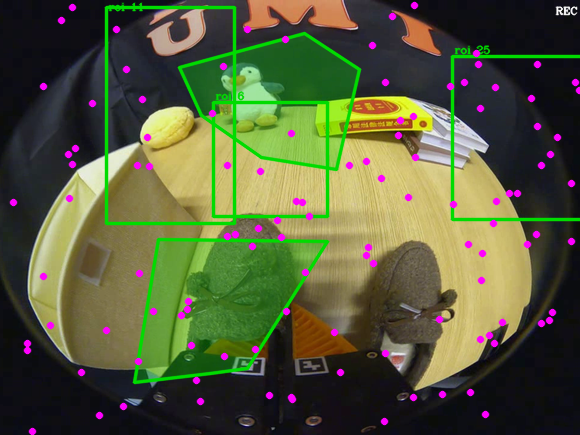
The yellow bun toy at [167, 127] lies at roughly 41.4 centimeters from the camera.
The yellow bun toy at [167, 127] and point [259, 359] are 59.6 centimeters apart.
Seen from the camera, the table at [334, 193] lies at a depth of 31.0 centimeters.
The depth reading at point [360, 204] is 29.3 centimeters.
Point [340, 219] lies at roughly 28.1 centimeters from the camera.
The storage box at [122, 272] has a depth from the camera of 13.0 centimeters.
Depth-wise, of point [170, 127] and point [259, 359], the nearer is point [259, 359].
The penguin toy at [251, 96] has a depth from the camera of 39.7 centimeters.
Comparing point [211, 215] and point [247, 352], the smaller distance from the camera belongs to point [247, 352].
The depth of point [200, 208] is 32.3 centimeters.
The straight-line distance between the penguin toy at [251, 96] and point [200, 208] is 33.8 centimeters.
